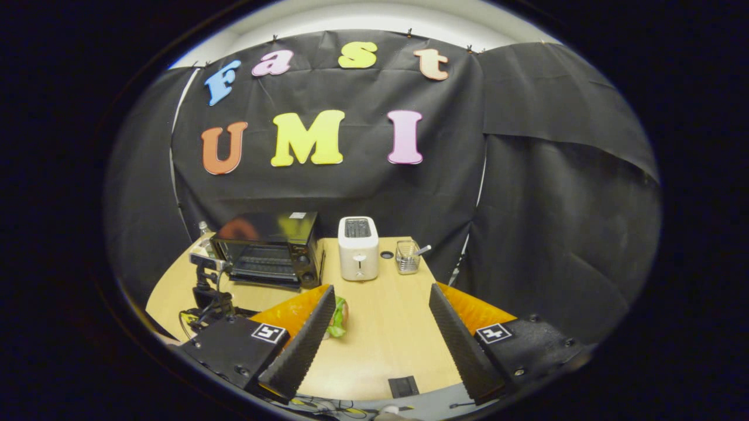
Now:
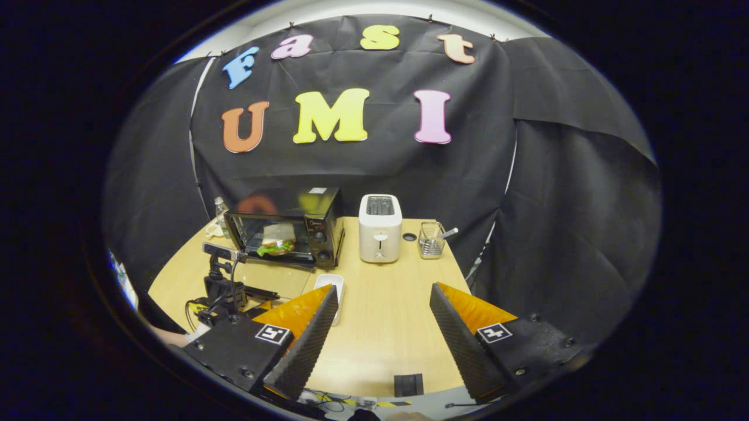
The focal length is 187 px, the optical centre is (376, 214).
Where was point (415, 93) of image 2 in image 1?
[389, 114]
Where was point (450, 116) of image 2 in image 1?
[422, 135]
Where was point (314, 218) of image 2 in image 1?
[297, 243]
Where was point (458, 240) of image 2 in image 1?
[434, 254]
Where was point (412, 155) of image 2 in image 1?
[386, 176]
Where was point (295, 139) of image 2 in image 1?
[272, 162]
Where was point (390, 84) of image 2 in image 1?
[365, 105]
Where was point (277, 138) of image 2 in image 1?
[256, 161]
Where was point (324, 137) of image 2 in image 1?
[301, 160]
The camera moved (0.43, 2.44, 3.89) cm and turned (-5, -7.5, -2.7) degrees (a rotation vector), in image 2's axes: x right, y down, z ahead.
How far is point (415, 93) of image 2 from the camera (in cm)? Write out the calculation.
Same point in image 1: (389, 114)
Lens distortion: too large to triangulate
Depth by eye ~ 63.5 cm
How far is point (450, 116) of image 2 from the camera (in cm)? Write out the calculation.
Same point in image 1: (422, 135)
Lens distortion: too large to triangulate
Depth by eye ~ 66.7 cm
